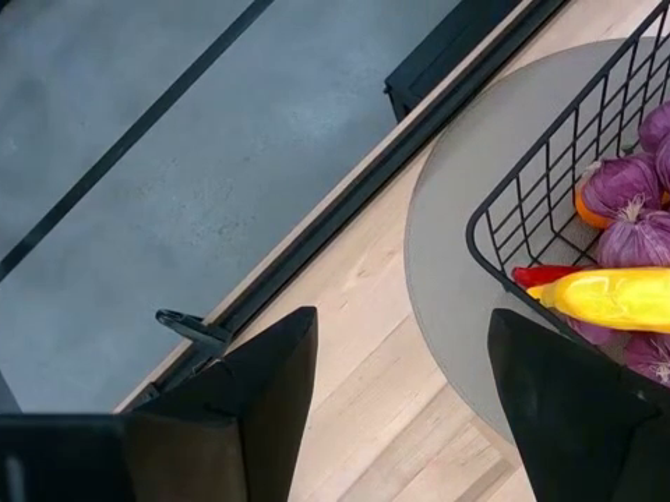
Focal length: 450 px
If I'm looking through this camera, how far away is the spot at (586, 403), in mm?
64
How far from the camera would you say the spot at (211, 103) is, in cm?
153.3
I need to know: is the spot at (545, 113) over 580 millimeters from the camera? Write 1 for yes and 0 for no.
0
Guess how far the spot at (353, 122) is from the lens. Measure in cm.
134.6
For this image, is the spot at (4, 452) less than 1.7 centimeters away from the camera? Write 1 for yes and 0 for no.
0
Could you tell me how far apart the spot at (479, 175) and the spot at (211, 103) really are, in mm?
1319
